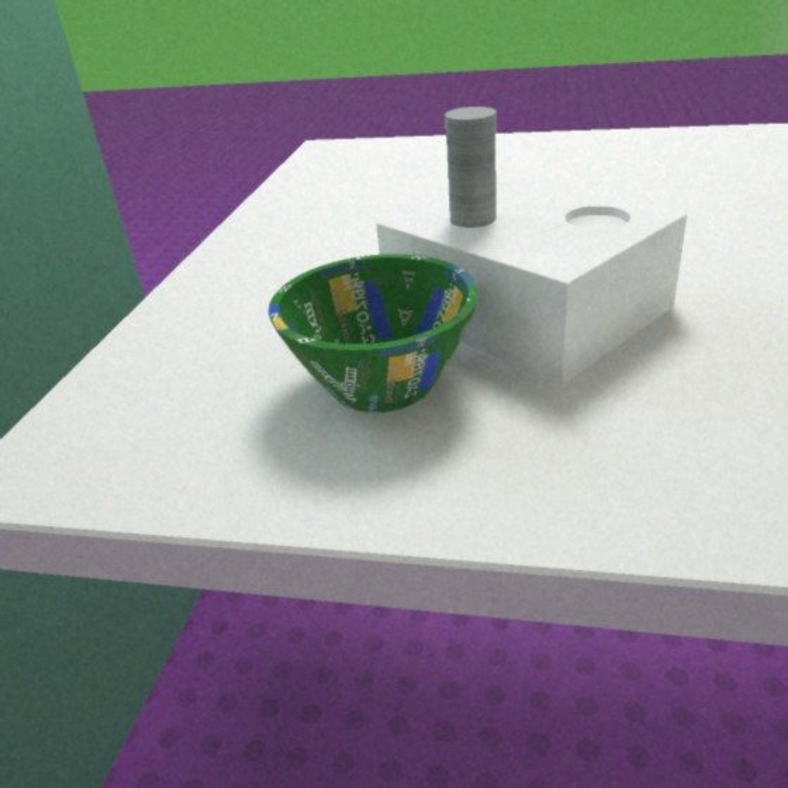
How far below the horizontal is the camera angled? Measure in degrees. 34
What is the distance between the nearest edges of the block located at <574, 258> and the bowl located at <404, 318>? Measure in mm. 6
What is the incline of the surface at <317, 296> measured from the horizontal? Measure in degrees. 68
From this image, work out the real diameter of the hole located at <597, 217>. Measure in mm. 34
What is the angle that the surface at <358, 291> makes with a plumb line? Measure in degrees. 24
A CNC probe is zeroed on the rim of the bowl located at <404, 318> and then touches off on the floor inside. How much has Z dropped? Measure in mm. 46
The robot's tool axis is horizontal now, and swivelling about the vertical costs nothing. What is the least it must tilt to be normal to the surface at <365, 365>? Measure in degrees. 21
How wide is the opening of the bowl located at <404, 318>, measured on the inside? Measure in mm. 91
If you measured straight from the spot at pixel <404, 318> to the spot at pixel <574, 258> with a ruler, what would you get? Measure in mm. 93
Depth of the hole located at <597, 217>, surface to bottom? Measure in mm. 5
